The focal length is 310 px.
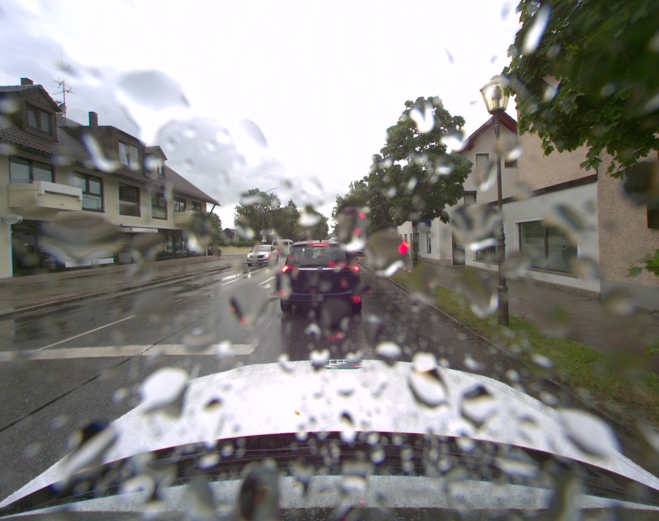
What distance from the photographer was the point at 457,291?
9.20 m

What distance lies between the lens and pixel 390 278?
12848mm

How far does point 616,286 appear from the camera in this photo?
689cm

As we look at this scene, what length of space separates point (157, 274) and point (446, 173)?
16.0 metres

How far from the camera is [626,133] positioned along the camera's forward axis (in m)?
2.60

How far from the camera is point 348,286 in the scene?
21.1 ft

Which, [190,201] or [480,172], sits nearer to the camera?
[480,172]

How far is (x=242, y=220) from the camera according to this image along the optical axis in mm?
50998

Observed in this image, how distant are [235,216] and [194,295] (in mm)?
39105

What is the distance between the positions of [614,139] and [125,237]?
24748mm

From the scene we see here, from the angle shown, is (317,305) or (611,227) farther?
(611,227)

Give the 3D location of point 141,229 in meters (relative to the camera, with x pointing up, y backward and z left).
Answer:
(2.09, -21.50, 12.88)

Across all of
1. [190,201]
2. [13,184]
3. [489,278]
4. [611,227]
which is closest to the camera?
[611,227]

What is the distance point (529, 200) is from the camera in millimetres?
10024

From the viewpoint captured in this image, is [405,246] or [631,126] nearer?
[631,126]

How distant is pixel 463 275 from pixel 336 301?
892cm

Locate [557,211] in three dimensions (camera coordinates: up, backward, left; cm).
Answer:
(138, -868, -646)

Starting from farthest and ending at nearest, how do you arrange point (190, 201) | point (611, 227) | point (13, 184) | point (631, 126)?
point (190, 201) > point (13, 184) > point (611, 227) > point (631, 126)

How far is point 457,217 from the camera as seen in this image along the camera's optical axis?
19901 millimetres

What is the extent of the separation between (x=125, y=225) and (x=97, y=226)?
253cm

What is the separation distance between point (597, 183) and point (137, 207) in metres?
26.0

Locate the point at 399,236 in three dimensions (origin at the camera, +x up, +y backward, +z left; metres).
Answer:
(2.75, -35.34, -8.04)

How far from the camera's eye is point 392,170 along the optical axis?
1064 centimetres
